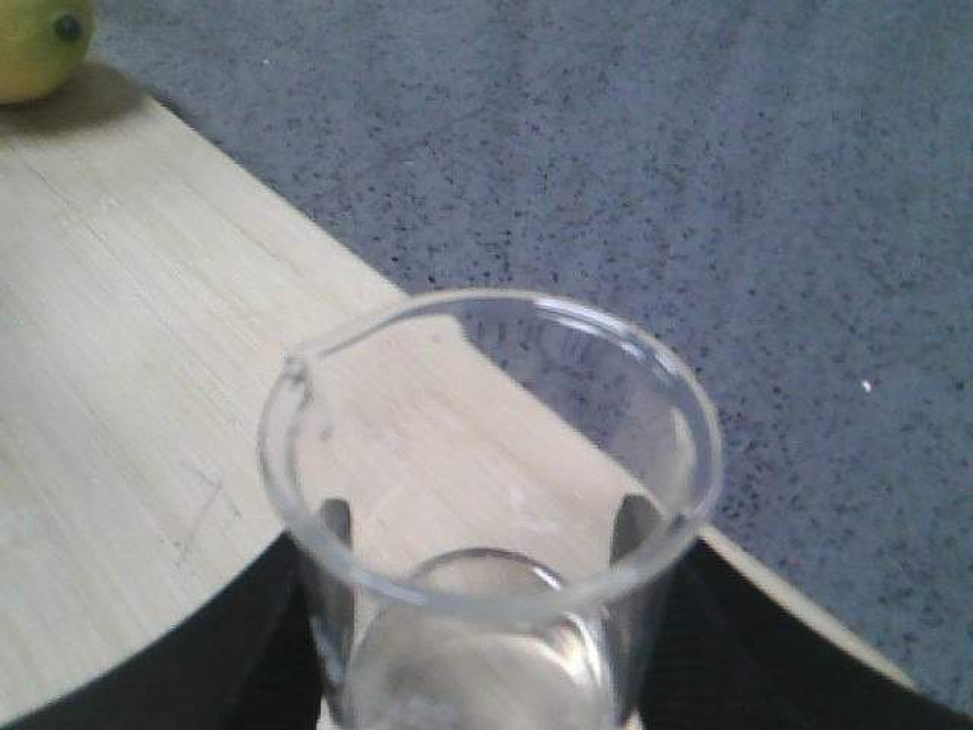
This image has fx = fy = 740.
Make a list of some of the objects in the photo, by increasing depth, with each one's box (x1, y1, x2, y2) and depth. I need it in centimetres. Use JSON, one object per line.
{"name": "wooden cutting board", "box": [0, 62, 908, 722], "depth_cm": 20.3}
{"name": "yellow lemon", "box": [0, 0, 94, 103], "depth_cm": 23.4}

